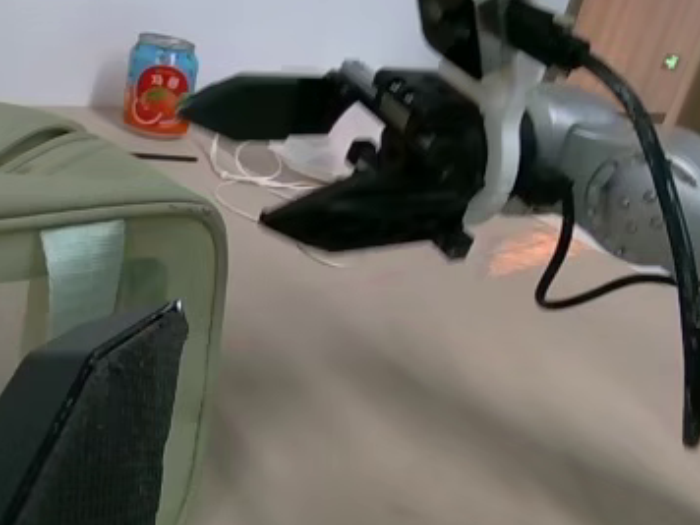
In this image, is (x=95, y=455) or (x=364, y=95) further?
(x=364, y=95)

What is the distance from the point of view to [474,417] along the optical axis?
43.5cm

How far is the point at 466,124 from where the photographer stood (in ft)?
1.02

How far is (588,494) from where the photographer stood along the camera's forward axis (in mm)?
394

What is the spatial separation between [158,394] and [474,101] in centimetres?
24.7

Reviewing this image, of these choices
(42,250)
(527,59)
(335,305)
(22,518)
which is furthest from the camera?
(335,305)

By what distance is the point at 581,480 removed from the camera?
40.3 cm

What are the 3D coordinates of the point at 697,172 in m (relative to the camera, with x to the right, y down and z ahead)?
(0.150, -0.039, 0.328)

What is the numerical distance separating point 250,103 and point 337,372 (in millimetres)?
175

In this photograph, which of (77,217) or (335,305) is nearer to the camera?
(77,217)

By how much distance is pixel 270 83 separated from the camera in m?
0.33

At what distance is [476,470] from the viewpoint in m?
0.39

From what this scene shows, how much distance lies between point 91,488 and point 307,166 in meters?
0.66

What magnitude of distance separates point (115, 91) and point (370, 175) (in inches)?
22.04

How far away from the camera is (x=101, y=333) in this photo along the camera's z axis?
88 millimetres

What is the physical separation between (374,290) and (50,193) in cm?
36.2

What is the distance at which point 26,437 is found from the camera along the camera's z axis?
66mm

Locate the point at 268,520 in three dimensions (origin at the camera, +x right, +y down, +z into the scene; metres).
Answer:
(-0.034, 0.108, 0.322)

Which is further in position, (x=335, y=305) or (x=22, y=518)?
(x=335, y=305)

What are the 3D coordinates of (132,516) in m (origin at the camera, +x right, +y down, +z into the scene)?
(-0.022, 0.026, 0.080)

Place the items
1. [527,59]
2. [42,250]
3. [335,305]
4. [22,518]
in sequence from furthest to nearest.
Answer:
[335,305], [527,59], [42,250], [22,518]

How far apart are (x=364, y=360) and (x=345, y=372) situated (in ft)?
0.07

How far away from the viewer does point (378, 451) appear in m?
0.38
